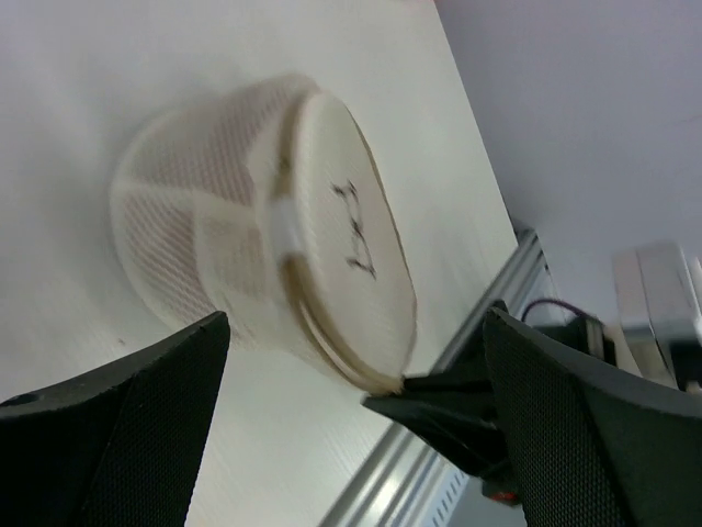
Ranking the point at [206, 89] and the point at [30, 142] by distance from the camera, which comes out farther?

The point at [206, 89].

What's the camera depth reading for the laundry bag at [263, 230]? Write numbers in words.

Nineteen centimetres.

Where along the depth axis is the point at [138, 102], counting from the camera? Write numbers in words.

Twenty-seven centimetres.

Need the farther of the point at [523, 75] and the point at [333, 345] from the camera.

The point at [523, 75].

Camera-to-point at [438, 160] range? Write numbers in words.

Fifty-four centimetres.

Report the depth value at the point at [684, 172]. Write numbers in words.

Fifty-seven centimetres.

